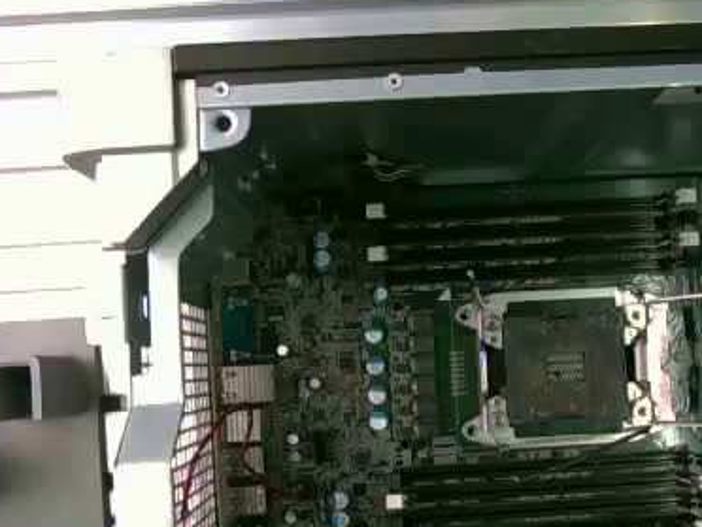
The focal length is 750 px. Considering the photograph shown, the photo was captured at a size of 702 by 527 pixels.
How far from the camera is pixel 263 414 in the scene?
340 mm

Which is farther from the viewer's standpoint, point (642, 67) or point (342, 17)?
point (342, 17)

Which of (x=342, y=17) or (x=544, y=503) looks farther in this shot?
(x=342, y=17)

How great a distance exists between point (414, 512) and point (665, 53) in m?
0.227

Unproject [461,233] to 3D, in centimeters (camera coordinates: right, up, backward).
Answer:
(5.4, 1.4, -36.5)

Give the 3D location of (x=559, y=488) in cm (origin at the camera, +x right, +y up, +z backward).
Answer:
(10.0, -10.8, -34.5)

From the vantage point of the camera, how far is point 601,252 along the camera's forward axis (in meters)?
0.361

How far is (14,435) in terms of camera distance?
37.7 cm

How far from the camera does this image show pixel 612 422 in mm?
349

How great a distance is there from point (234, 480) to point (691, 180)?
10.42 inches

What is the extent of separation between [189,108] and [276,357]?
0.164m

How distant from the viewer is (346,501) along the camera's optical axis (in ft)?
1.125

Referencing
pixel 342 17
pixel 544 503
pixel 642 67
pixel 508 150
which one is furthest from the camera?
pixel 342 17

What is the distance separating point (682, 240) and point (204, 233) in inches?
8.96

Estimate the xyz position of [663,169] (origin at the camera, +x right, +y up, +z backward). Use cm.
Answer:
(15.0, 4.5, -35.6)

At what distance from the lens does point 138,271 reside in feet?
0.766

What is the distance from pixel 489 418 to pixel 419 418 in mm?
34

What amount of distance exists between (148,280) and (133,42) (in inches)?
8.50

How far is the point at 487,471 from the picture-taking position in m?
0.349

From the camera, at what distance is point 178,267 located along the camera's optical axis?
23.4cm

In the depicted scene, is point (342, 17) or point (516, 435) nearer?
point (516, 435)

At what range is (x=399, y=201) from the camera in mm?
368

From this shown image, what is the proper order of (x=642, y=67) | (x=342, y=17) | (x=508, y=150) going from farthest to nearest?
(x=342, y=17), (x=508, y=150), (x=642, y=67)
